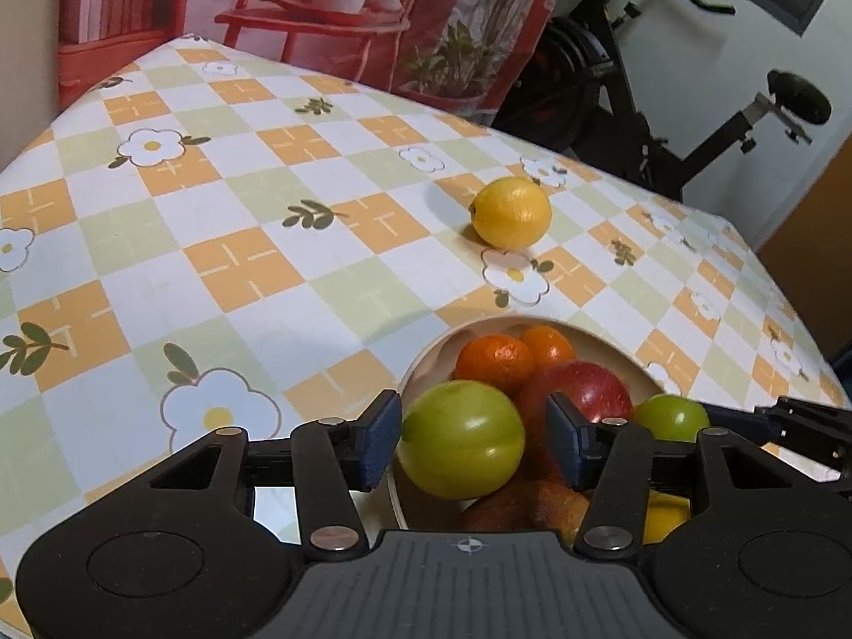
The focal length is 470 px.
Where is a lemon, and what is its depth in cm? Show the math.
Location: (509, 212)
Opposite edges: (484, 186), (538, 240)
Size in the image = sqrt((538 - 484)^2 + (240 - 186)^2) = 76 px
True size ≈ 5.6 cm
Depth = focal length * true size / size in the image = 470 * 5.6 / 76 = 34.6 cm
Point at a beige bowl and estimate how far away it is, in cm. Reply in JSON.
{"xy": [416, 509], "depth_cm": 17.4}
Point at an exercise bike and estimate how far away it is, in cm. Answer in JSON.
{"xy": [550, 108], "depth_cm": 140.0}
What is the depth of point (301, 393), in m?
0.21
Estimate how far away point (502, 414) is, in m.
0.15
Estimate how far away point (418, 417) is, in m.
0.15
